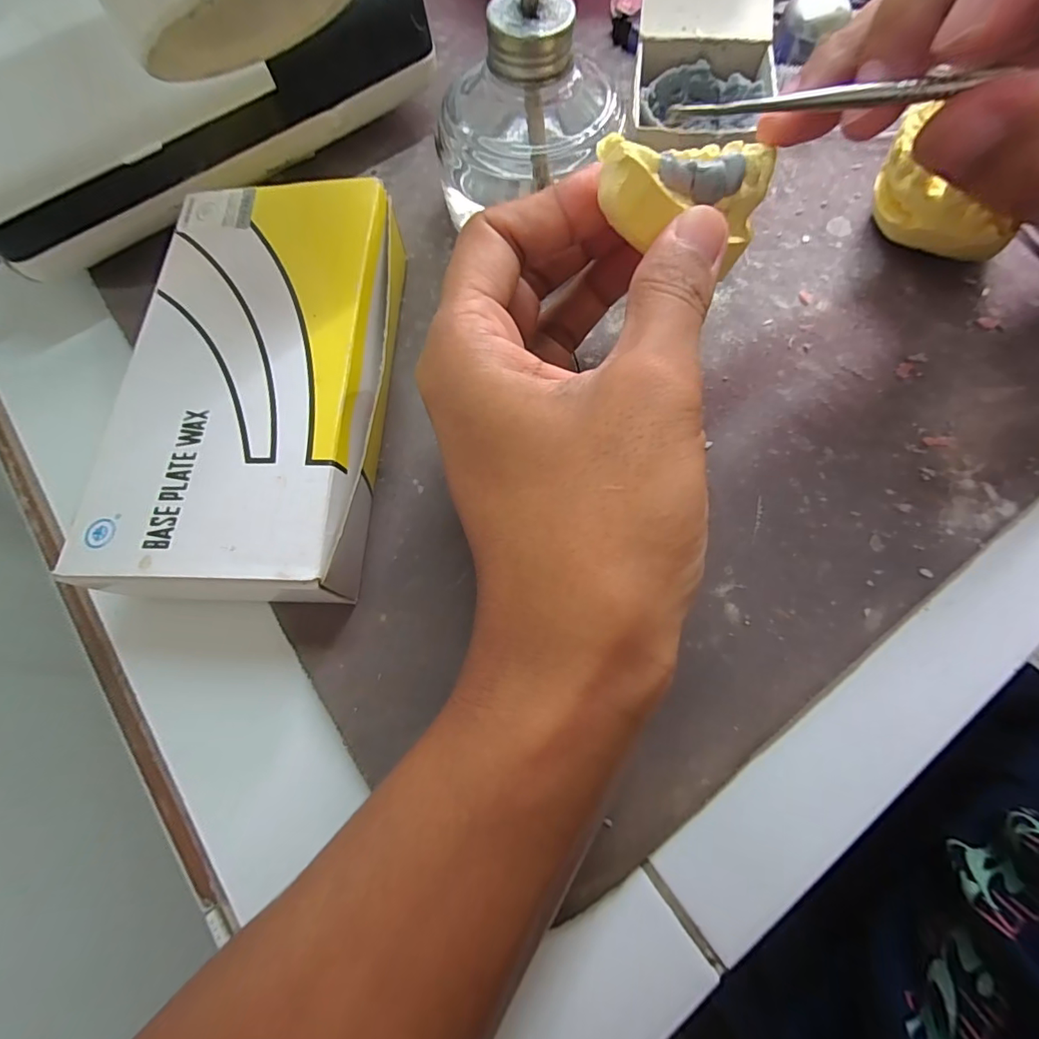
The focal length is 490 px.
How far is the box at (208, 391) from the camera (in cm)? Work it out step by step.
Endpoints: (232, 188), (232, 599)
Actual size ≈ 14.5 cm
Apparent size = 599 − 188 = 411 px
Depth = focal length × actual size / apparent size = 490 × 14.5 / 411 = 17.3 cm
